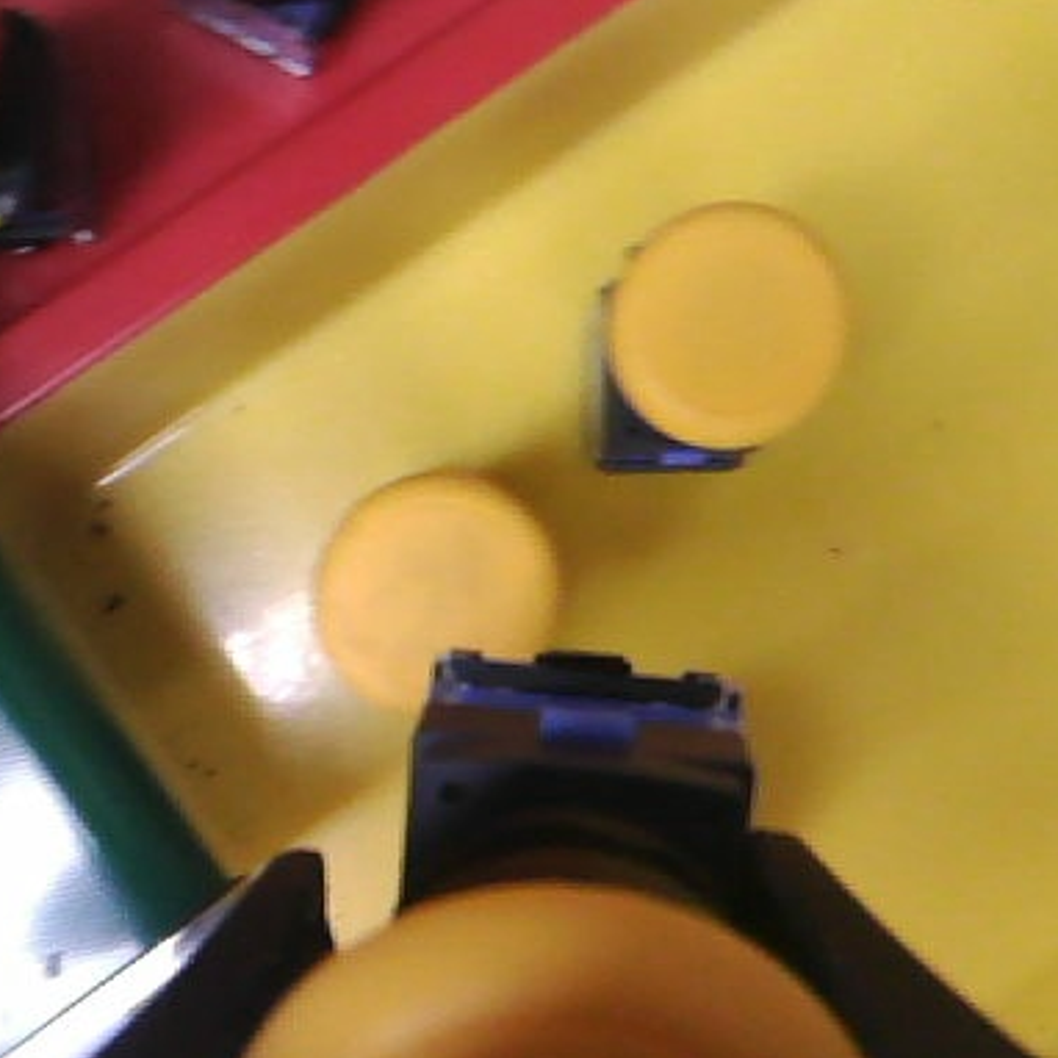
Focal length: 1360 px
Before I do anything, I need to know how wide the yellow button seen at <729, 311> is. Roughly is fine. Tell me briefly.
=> About 4 centimeters.
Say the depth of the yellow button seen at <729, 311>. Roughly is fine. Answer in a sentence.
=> I'd estimate 21 centimeters.
